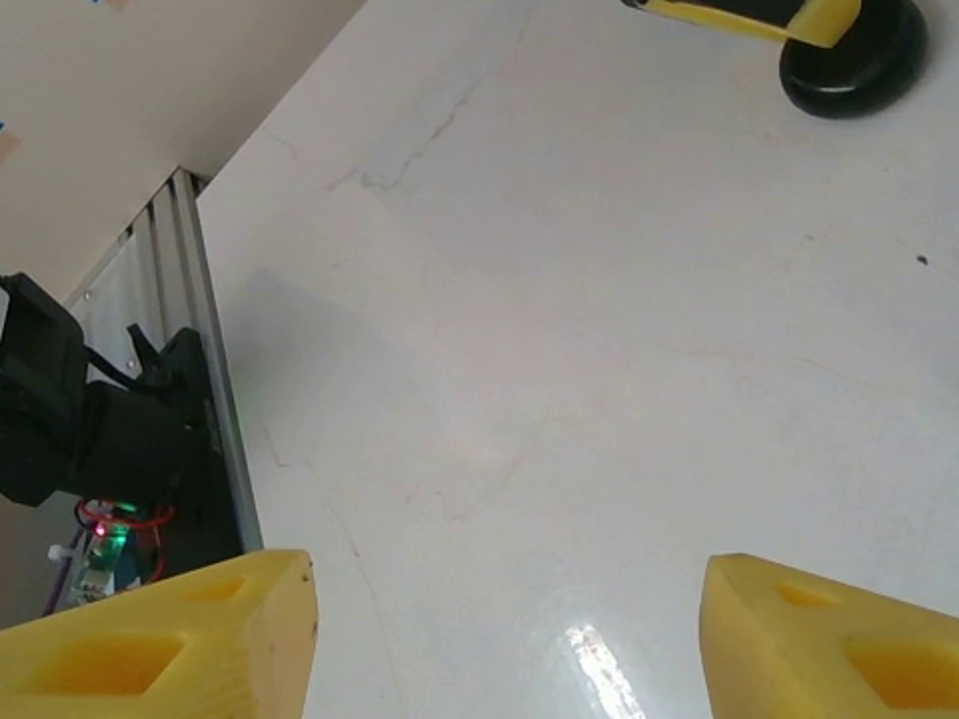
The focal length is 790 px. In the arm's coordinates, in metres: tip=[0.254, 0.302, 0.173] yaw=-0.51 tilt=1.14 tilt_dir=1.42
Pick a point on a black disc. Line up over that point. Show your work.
Black disc: pixel (850, 78)
Going straight down, the gripper lands at: (872, 700)
Gap right in the picture ≈ 0.042 m (as if seen from straight overhead; perspective puts the point's pixel left of the landing spot)
Gap up in the picture ≈ 0.187 m
Picture right, in the arm's axes = (cos(yaw), sin(yaw)) = (cos(-0.51), sin(-0.51)) = (0.873, -0.488)
Picture up, in the arm's axes = (-sin(yaw), cos(yaw)) = (0.488, 0.873)
Move = gap right * picture right + gap up * picture up = 0.042 * (0.873, -0.488) + 0.187 * (0.488, 0.873) = (0.128, 0.143) m
Target = tip + move = (0.254, 0.302) + (0.128, 0.143) = (0.382, 0.445) m
Length of the move = sqrt(0.128^2 + 0.143^2) = 0.192 m
Lined up before moving (within 0.02 m)? 0.192 >= 0.02, so no
